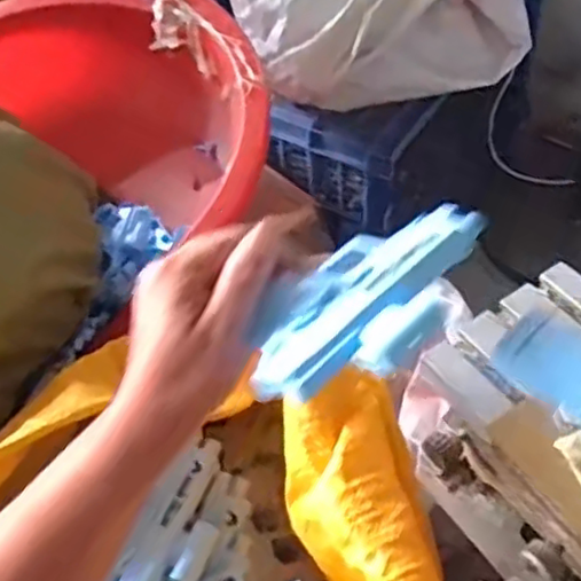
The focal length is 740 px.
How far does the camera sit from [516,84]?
1.555m

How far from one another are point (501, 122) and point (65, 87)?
0.901 metres

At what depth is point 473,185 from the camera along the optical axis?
1690mm

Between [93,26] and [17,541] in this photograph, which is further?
[93,26]

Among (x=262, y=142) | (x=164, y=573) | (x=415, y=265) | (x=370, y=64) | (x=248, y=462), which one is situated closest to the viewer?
(x=415, y=265)

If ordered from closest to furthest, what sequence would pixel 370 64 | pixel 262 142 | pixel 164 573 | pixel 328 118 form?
1. pixel 164 573
2. pixel 262 142
3. pixel 370 64
4. pixel 328 118

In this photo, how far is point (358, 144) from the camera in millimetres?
1219

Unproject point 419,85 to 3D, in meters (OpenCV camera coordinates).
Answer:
(0.201, -0.318, 1.142)

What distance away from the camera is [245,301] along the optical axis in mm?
351

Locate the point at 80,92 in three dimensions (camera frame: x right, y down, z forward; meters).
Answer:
(-0.380, -0.362, 1.382)

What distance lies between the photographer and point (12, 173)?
0.636 metres

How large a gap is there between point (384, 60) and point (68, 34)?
0.551 m

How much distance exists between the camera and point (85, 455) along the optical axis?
14.11 inches

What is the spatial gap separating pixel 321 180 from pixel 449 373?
2.892 ft

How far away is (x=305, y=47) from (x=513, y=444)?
0.816 m

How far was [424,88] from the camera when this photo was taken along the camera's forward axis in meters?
1.146

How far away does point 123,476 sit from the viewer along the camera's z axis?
0.353 m

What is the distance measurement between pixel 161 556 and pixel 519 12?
96.6 cm

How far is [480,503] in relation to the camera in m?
0.437

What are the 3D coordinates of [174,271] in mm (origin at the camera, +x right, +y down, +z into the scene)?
(-53, -9, 350)

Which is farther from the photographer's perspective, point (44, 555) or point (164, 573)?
point (164, 573)

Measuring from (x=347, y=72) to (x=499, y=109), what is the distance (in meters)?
0.622

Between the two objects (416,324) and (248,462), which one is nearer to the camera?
(416,324)
